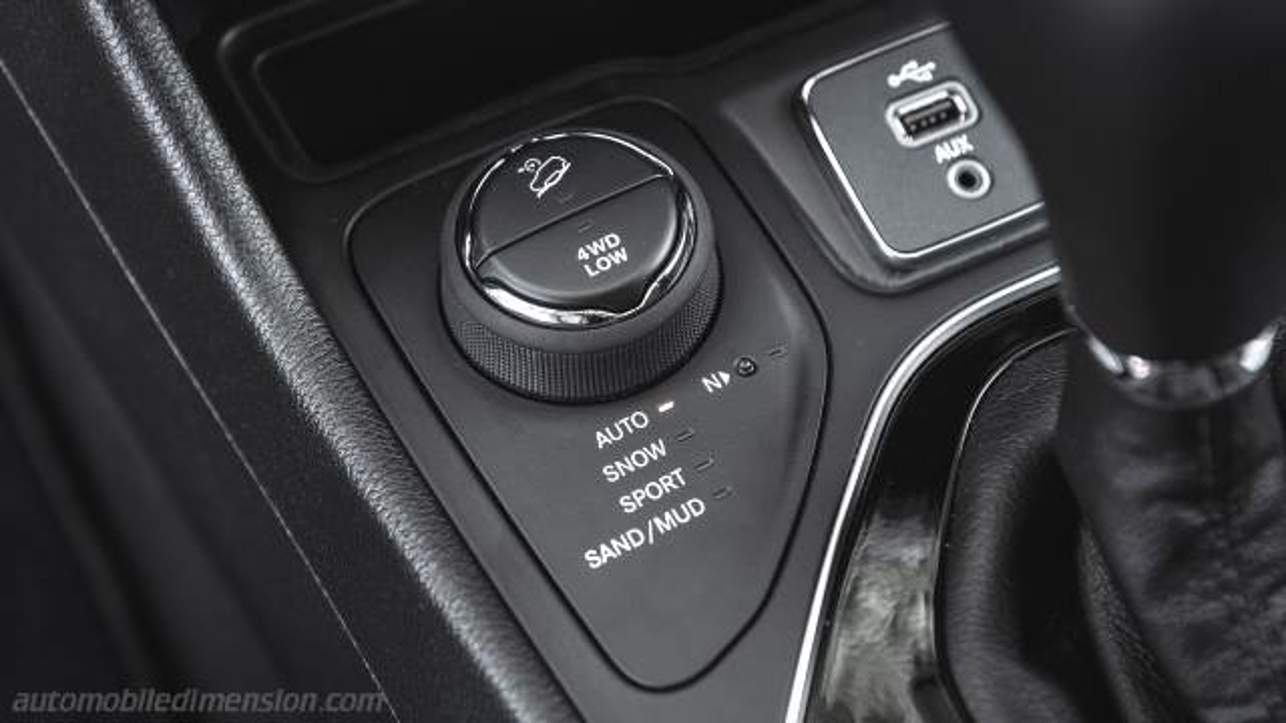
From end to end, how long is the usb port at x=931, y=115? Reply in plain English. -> Best guess, 1.5 cm.
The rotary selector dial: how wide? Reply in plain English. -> Around 4.5 cm, I'd say.
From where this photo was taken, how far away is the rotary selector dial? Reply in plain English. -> It's roughly 46.1 cm from the lens.
